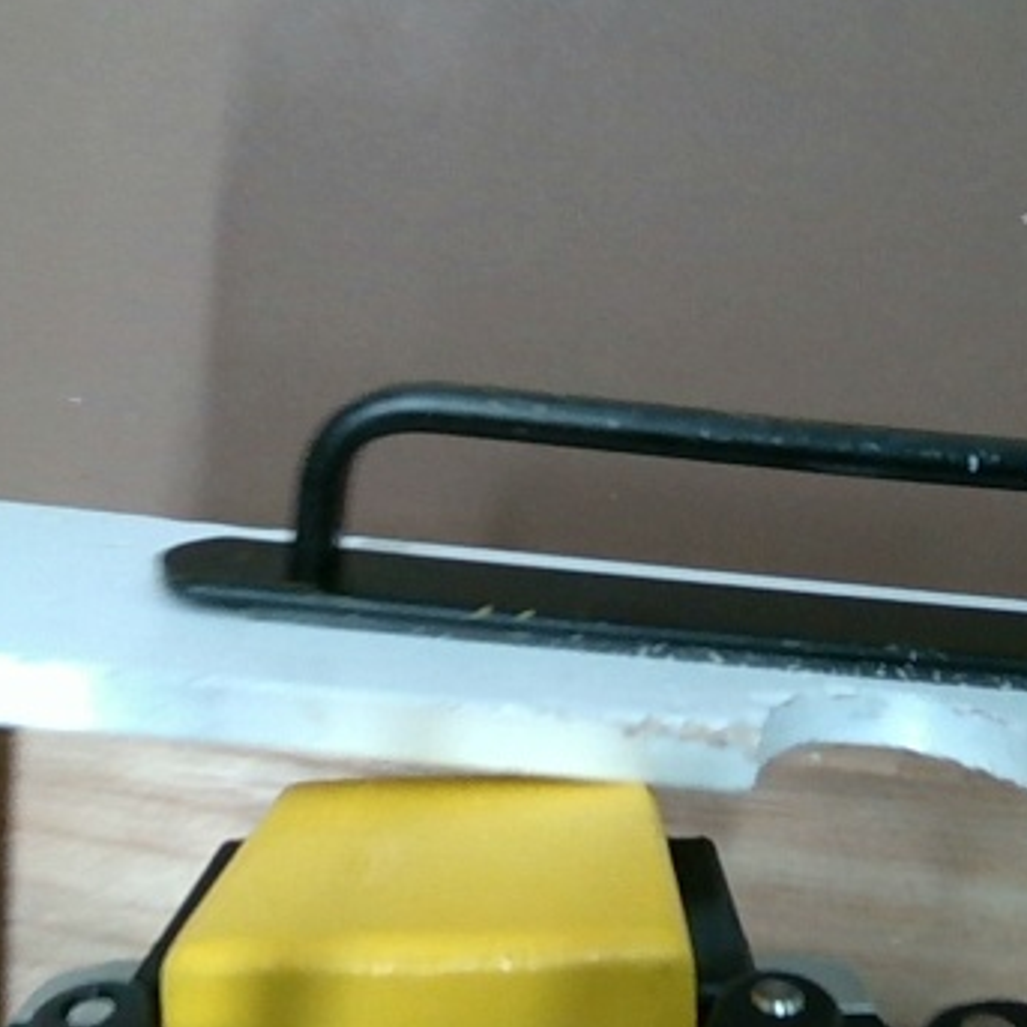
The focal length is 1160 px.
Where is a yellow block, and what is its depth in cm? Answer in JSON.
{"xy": [432, 980], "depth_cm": 10.7}
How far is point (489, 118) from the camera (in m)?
0.31
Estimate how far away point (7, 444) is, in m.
0.33
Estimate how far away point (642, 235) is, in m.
0.31
